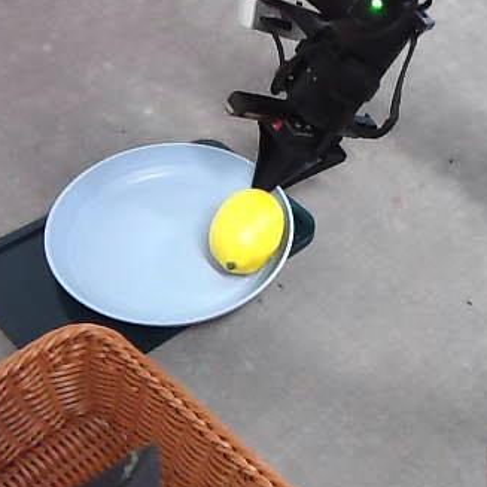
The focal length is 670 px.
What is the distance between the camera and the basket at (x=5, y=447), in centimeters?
44.5 centimeters.

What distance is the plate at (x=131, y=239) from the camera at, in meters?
0.588 meters.

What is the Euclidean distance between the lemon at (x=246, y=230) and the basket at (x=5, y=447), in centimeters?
23.7 centimeters.

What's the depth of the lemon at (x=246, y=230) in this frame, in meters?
0.545 meters.

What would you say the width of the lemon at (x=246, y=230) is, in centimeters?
5.7 centimeters.

